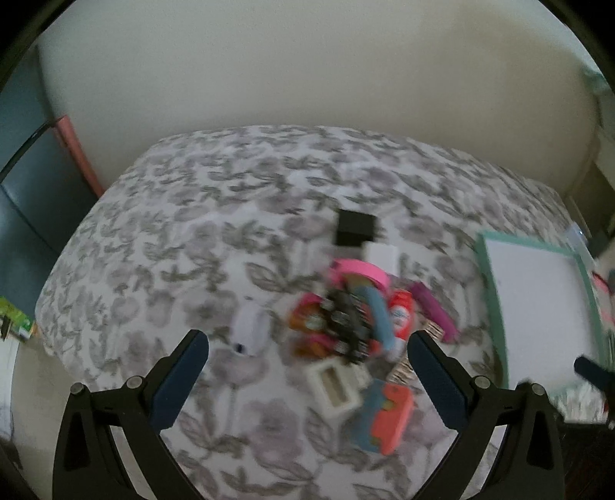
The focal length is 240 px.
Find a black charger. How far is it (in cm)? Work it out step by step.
Position in the image: (355, 227)
Opposite edges: (354, 247), (357, 211)
Span in the image = sqrt((357 - 354)**2 + (247 - 211)**2) = 36 px
Physical span ~ 4.6 cm
Distance from the camera = focal length * physical span / span in the image = 240 * 4.6 / 36 = 30.7 cm
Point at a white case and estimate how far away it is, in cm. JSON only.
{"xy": [334, 389], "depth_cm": 18.5}
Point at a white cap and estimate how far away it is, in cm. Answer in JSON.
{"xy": [250, 326], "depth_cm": 20.4}
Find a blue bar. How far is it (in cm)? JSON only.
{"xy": [378, 312], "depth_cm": 21.1}
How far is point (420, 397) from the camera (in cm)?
19.1
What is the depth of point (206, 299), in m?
0.27
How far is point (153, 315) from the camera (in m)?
0.26
